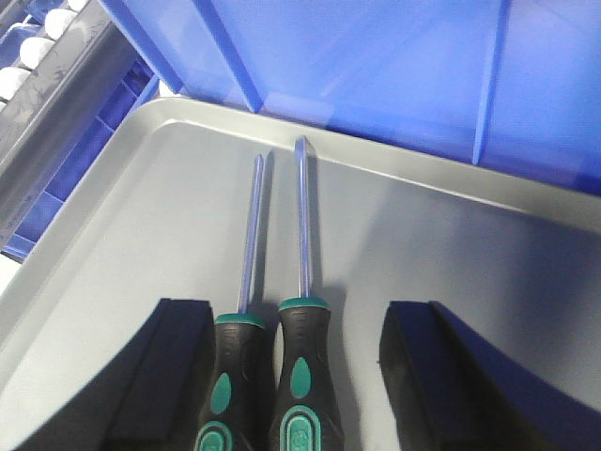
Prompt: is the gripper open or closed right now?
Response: it's open

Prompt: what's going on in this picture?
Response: an open black gripper is over a grey tray holding two screwdrivers side by side, with blue plastic bins behind it and some white rounded things in the top left corner.

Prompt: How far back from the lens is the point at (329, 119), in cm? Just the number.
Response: 26.8

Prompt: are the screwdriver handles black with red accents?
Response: no, the accents on the black handles are green, not red.

